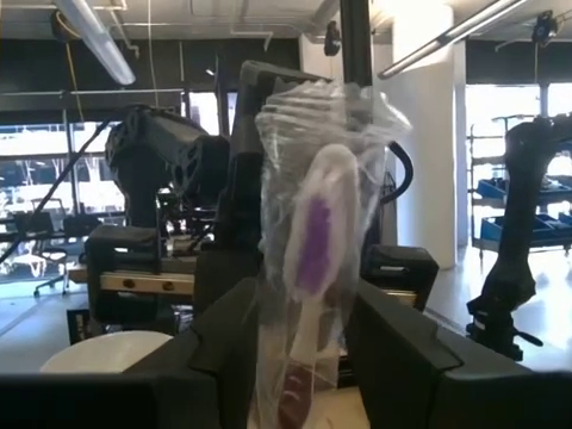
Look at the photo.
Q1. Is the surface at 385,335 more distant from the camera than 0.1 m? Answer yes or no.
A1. No

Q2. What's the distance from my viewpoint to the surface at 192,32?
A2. The camera is 4.17 m from the surface at 192,32.

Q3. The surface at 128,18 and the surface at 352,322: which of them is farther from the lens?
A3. The surface at 128,18 sits farther back.

